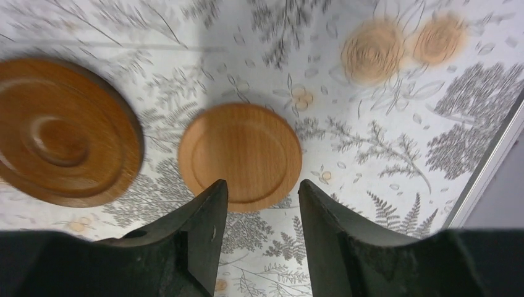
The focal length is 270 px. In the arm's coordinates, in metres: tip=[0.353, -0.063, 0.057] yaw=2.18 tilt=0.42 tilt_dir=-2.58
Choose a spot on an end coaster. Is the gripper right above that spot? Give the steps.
End coaster: at (239, 143)
Going straight down, the gripper lands at: (262, 147)
Gap right in the picture ~ -0.016 m
Gap up in the picture ~ 0.003 m
Picture right, in the arm's axes = (cos(yaw), sin(yaw)) = (cos(2.18), sin(2.18)) = (-0.572, 0.820)
Picture up, in the arm's axes = (-sin(yaw), cos(yaw)) = (-0.820, -0.572)
Move = gap right * picture right + gap up * picture up = -0.016 * (-0.572, 0.820) + 0.003 * (-0.820, -0.572) = (0.007, -0.015) m
Target = tip + move = (0.353, -0.063) + (0.007, -0.015) = (0.360, -0.078) m
Distance to move = sqrt(0.007**2 + (-0.015)**2) = 0.017 m
Lined up (within 0.02 m)? 0.017 < 0.02, so yes
